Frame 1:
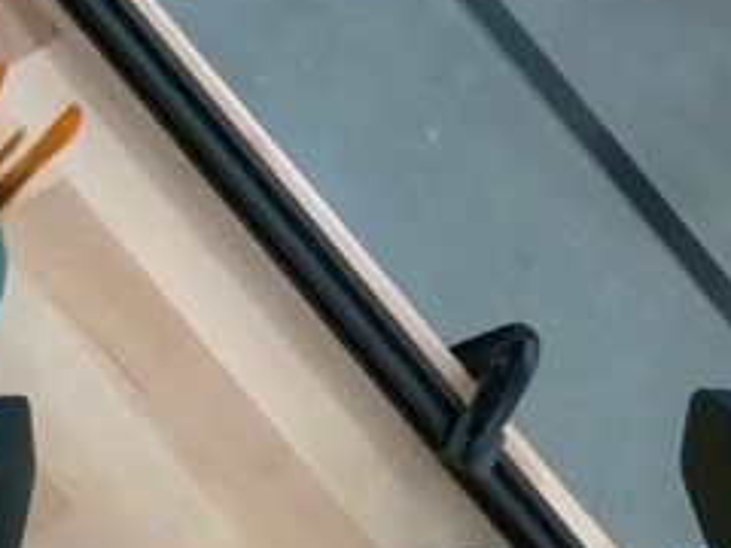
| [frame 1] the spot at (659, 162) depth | 1.89 m |
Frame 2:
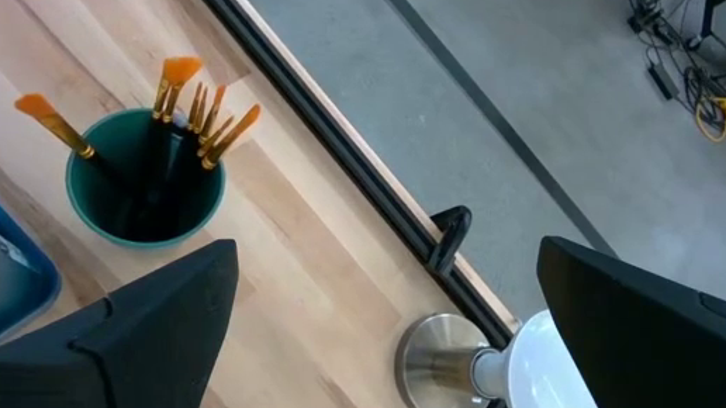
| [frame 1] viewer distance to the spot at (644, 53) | 1.97 m |
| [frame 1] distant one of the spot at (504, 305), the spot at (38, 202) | the spot at (504, 305) |
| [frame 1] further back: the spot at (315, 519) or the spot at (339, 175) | the spot at (339, 175) |
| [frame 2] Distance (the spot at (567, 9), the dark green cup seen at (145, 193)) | 2.38 m |
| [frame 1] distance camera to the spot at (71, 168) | 0.43 m |
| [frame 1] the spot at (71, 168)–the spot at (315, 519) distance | 0.19 m |
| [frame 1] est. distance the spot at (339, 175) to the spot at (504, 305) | 0.34 m |
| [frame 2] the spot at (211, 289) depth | 0.09 m |
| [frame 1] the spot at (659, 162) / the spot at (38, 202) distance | 1.63 m |
